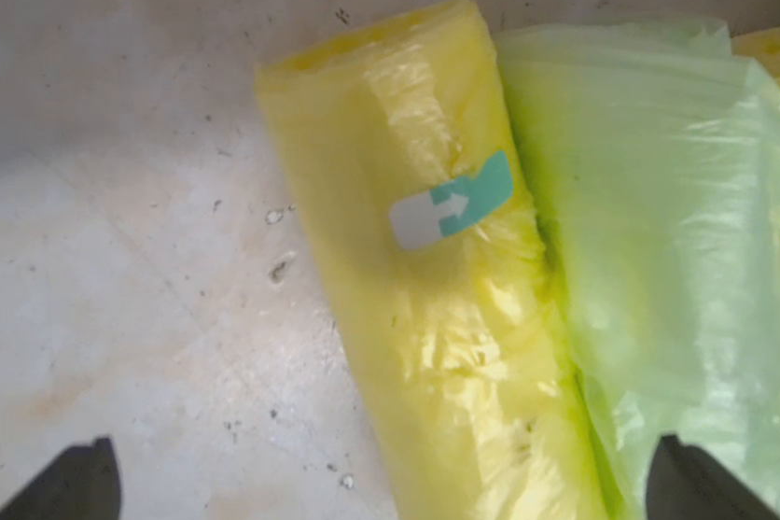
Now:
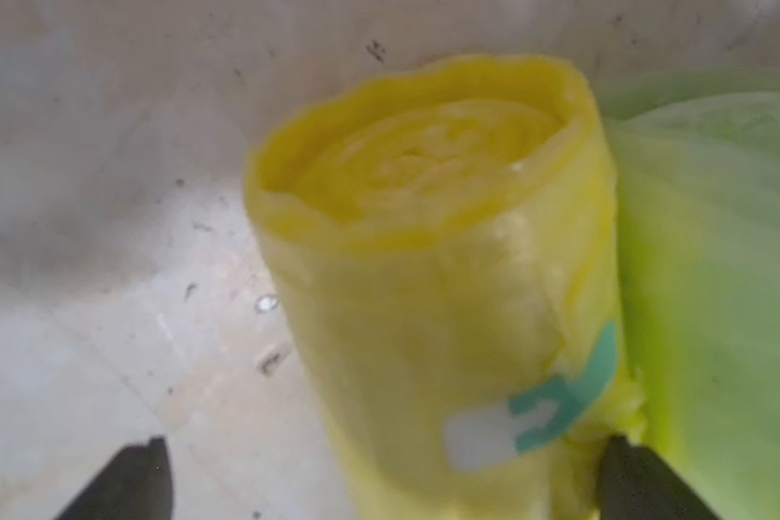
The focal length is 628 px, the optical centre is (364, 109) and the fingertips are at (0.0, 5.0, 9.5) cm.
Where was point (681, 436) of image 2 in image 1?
[564, 228]
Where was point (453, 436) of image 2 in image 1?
[396, 221]
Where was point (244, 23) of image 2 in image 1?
out of view
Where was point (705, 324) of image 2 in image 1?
[565, 142]
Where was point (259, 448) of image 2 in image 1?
[273, 348]
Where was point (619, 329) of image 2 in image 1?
[512, 163]
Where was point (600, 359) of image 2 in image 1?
[495, 171]
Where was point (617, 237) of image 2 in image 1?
[503, 100]
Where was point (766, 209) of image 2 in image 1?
[589, 57]
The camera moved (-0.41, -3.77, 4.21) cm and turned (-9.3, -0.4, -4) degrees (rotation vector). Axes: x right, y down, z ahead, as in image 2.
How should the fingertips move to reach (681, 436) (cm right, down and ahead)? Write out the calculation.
In image 1: (564, 228)
Lens distortion: small
With the camera's turn undone = (564, 228) rotated by (9.3, 0.4, 4) degrees = (560, 138)
Parallax in y = 138 − 436 = -298 px
Pixels from centre = 138 − 109 = 29 px
Depth = (focal length × move down − pixels from centre × move ahead) / parallax = (628 × (-3.77) − 29 × 4.21) / (-298) = (-2367.56 − 122.09) / (-298) = -2489.65 / (-298) = 8.4 cm
Right of the camera ≈ 4.2 cm
Down from the camera ≈ 4.0 cm
From the fingertips = (right, down, depth) − fingertips = (4.2, 4.0, 8.4) − (0.0, 5.0, 9.5) = (4.2, -1.0, -1.1) cm
Between the fingers? maybe
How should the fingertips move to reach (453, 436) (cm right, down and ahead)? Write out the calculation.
In image 1: (396, 221)
Lens distortion: small
With the camera's turn undone = (396, 221) rotated by (9.3, 0.4, 4) degrees = (396, 120)
Parallax in y = 120 − 436 = -316 px
Pixels from centre = 120 − 109 = 11 px
Depth = (focal length × move down − pixels from centre × move ahead) / parallax = (628 × (-3.77) − 11 × 4.21) / (-316) = (-2367.56 − 46.31) / (-316) = -2413.87 / (-316) = 7.6 cm
Right of the camera ≈ 1.1 cm
Down from the camera ≈ 3.7 cm
From the fingertips = (right, down, depth) − fingertips = (1.1, 3.7, 7.6) − (0.0, 5.0, 9.5) = (1.1, -1.3, -1.9) cm
Between the fingers? no
